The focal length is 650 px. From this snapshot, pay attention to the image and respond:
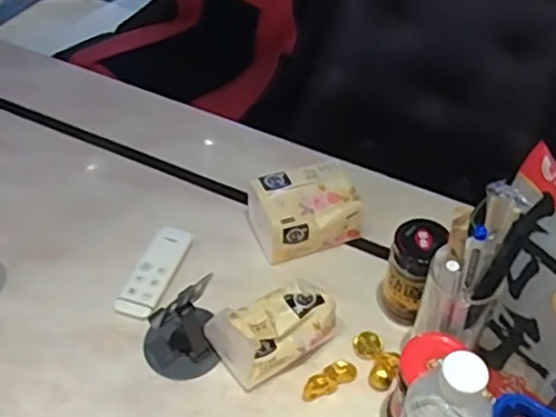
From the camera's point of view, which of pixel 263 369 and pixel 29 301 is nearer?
pixel 263 369

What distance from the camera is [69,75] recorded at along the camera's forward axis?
1073 mm

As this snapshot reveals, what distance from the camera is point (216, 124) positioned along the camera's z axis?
0.97 m

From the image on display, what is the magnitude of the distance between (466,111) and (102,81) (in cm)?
63.0

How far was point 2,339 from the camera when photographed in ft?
2.43

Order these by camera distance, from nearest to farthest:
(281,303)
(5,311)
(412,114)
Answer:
(281,303) → (5,311) → (412,114)

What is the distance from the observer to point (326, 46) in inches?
52.07

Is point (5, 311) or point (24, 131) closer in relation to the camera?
point (5, 311)

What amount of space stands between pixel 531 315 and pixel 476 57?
2.178 feet

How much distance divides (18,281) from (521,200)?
57.3 centimetres

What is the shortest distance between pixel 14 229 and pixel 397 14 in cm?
76.8

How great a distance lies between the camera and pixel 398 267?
71.5cm

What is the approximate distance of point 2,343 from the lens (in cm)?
73.6

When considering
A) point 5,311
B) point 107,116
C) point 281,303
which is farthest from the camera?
point 107,116

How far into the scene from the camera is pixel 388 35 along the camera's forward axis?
1185 mm

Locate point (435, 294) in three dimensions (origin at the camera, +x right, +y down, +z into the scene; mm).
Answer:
(153, 84, 627)

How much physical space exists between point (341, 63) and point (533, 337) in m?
0.79

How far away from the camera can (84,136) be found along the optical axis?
0.97 metres

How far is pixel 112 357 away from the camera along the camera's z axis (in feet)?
2.37

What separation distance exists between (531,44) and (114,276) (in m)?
0.81

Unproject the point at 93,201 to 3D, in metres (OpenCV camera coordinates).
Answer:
(-0.248, -0.010, 0.886)

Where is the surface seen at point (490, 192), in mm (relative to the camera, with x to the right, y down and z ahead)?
(185, -14, 560)

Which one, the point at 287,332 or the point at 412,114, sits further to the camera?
the point at 412,114
